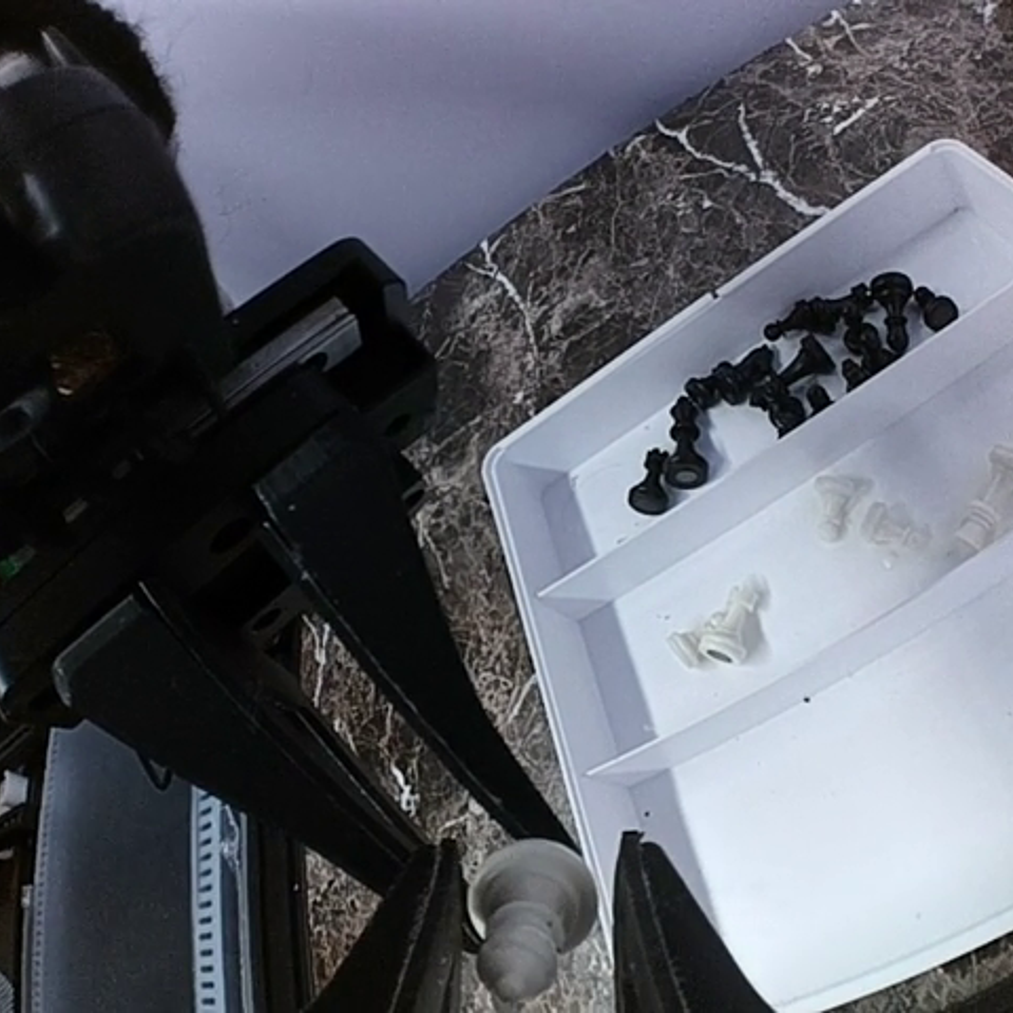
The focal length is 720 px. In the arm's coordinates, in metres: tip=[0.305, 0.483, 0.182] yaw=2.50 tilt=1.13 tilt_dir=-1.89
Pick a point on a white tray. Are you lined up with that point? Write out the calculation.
White tray: at (950, 748)
Spot straight below the gripper: (578, 878)
Gap right in the picture ≈ 0.052 m
Gap up in the picture ≈ 0.037 m
Picture right, in the arm's axes = (cos(yaw), sin(yaw)) = (cos(2.50), sin(2.50)) = (-0.801, 0.598)
Picture up, in the arm's axes = (-sin(yaw), cos(yaw)) = (-0.598, -0.801)
Move = gap right * picture right + gap up * picture up = 0.052 * (-0.801, 0.598) + 0.037 * (-0.598, -0.801) = (-0.064, 0.001) m
Target = tip + move = (0.305, 0.483) + (-0.064, 0.001) = (0.241, 0.484) m
Distance to move = sqrt((-0.064)^2 + 0.001^2) = 0.064 m
Lined up (within 0.02 m)? 0.064 >= 0.02, so no
